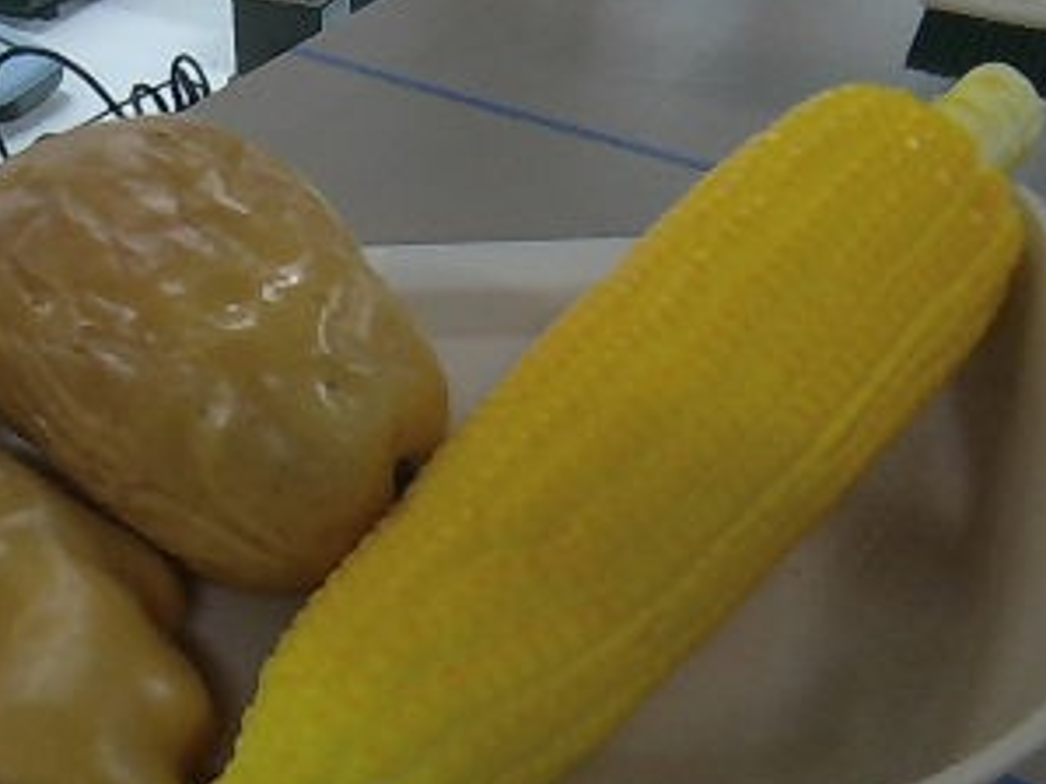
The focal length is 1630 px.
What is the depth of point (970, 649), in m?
0.228
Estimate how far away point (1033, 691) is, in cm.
20.8
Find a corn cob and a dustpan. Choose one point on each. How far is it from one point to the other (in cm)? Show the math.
Corn cob: pixel (722, 386), depth ≈ 22.0 cm
Dustpan: pixel (963, 607), depth ≈ 23.2 cm
Offset in the image plane ≈ 4.8 cm
Depth offset = 23.2 - 22.0 = 1.2 cm
Straight-line distance = √(offset in the image plane² + depth offset²) = √(4.8² + 1.2²) = 4.9 cm
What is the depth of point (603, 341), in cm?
22.6
